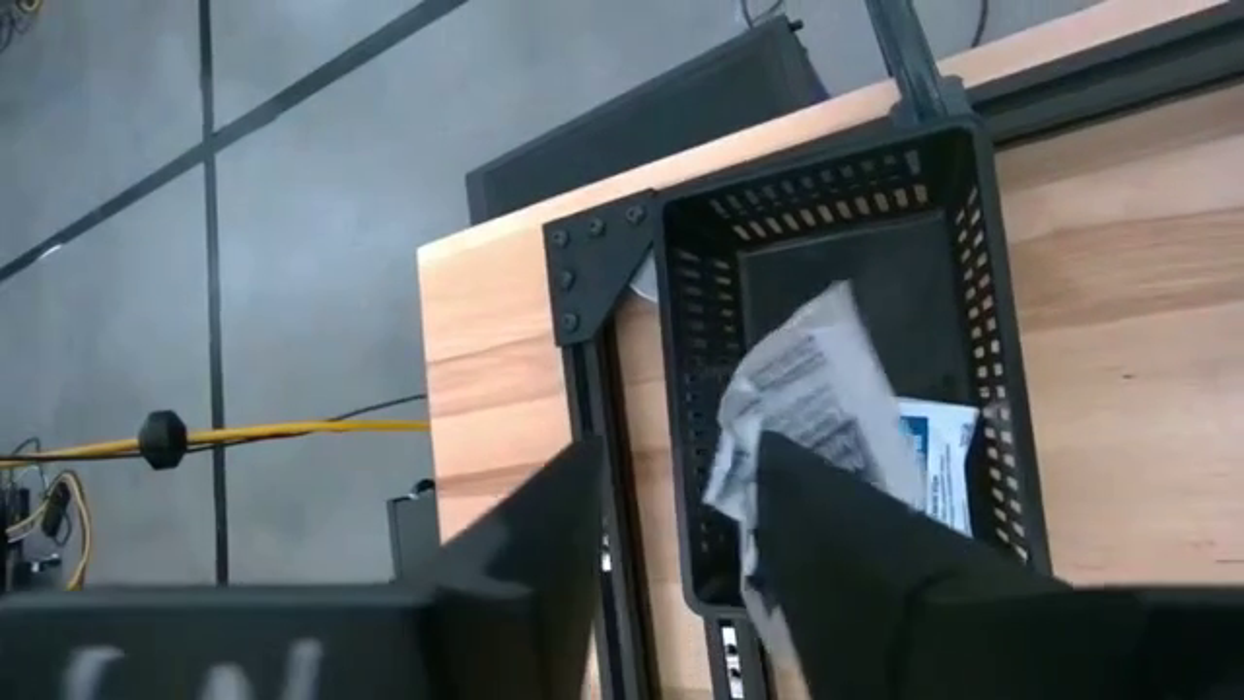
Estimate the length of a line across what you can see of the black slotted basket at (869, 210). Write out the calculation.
True span ≈ 11.1 cm
Opposite edges: (663, 324), (1010, 279)
Apparent span = sqrt((1010 - 663)^2 + (324 - 279)^2) = 350 px
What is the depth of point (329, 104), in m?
1.800
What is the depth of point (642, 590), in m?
0.281
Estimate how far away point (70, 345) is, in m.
2.577
